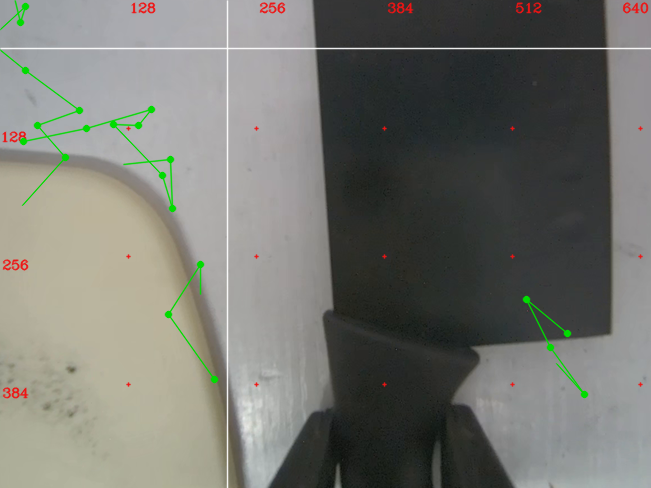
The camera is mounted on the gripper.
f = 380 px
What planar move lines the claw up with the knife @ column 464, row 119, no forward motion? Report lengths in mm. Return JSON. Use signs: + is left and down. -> {"left_mm": -23, "down_mm": -65}
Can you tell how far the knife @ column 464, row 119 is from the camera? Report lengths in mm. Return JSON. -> {"result_mm": 85}
